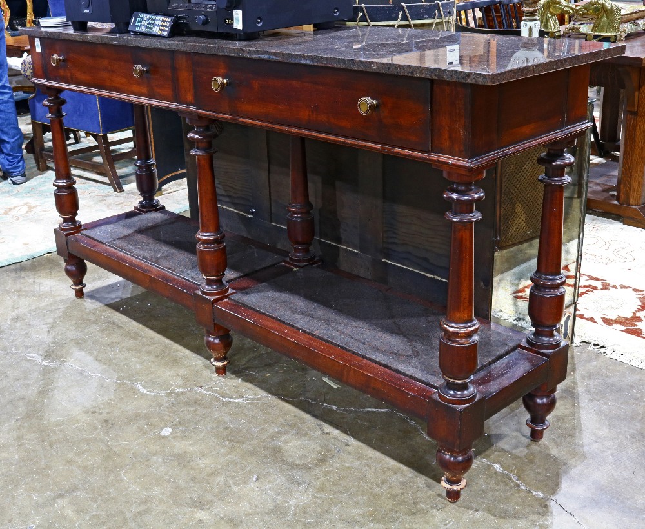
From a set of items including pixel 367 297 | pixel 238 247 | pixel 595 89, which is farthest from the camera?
pixel 595 89

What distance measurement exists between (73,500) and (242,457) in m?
0.46

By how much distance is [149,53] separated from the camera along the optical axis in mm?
2398

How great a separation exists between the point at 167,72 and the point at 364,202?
0.82m

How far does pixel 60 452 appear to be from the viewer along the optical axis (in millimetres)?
2248

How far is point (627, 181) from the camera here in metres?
3.91

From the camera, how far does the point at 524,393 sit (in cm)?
208

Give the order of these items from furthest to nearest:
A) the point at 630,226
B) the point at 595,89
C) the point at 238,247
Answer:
the point at 595,89, the point at 630,226, the point at 238,247

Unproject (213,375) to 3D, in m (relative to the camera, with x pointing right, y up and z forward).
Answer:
(-0.37, -0.37, 2.64)

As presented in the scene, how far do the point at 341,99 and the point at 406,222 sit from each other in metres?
0.88

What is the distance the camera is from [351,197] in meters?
2.81

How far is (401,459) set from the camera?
2.17 meters

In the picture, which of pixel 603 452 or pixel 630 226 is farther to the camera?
pixel 630 226

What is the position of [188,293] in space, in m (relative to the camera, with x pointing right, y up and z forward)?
(-0.45, -0.10, 2.63)

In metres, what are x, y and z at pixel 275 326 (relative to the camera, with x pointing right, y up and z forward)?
(-0.14, -0.18, 2.35)

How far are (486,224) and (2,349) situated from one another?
5.85 feet

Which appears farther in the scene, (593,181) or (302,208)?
(593,181)

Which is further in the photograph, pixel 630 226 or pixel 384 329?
pixel 630 226

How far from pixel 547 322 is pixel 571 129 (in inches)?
21.5

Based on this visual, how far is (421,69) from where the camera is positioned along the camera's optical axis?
1632mm

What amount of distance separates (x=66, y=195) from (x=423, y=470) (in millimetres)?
1871

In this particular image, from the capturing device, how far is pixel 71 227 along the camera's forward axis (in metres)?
3.17

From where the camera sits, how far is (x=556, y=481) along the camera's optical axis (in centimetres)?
205
